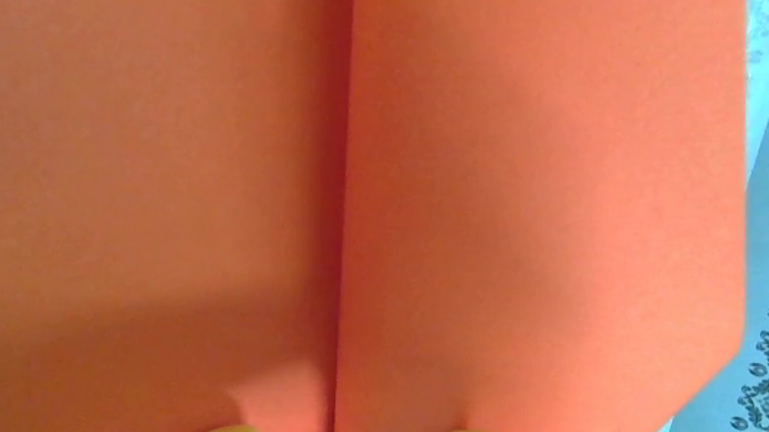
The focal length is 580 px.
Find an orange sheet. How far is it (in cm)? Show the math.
Pixel: (542, 276)
Opposite edges: (347, 233), (740, 247)
Size in the image = sqrt((740 - 347)^2 + (247 - 233)^2) = 393 px
Real size: about 5.9 cm
Depth = focal length * real size / size in the image = 580 * 5.9 / 393 = 8.7 cm
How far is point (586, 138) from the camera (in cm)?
8.0
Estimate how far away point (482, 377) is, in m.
0.093
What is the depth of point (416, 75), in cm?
7.9
